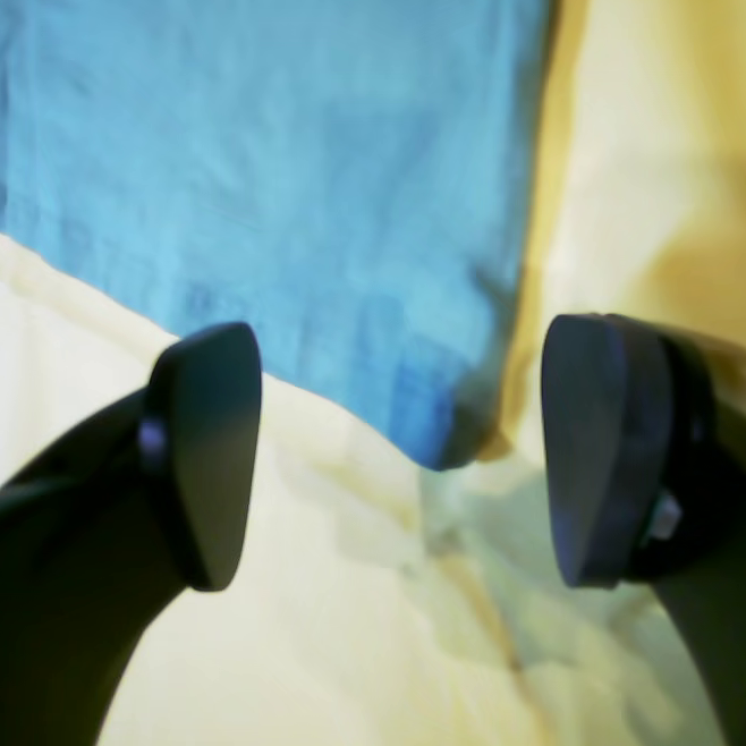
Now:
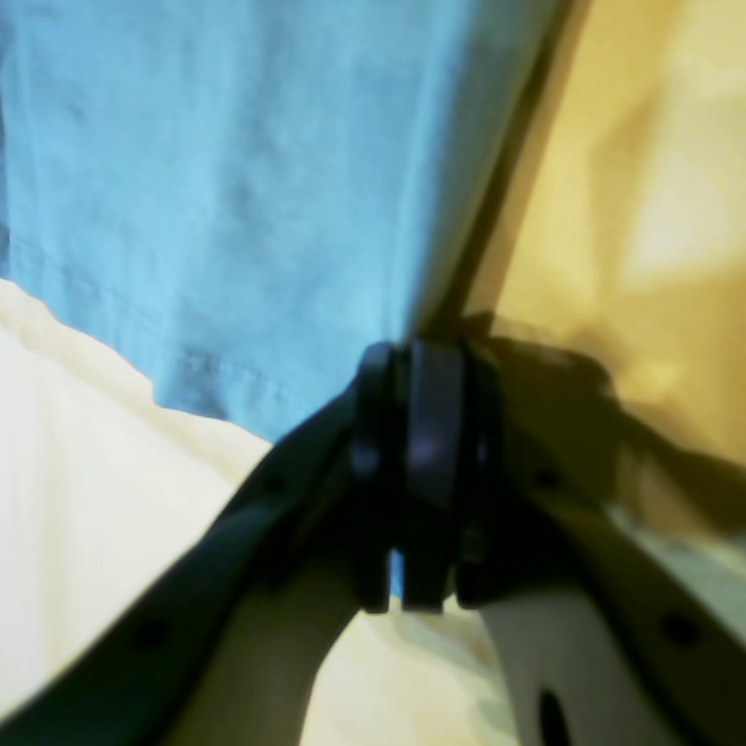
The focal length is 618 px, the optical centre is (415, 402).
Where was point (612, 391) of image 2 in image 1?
moved
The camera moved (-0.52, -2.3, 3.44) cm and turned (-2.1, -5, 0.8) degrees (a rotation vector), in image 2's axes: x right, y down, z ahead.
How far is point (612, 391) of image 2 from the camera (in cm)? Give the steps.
Same point in image 1: it moved, so can't triangulate
Depth ≈ 11.3 cm
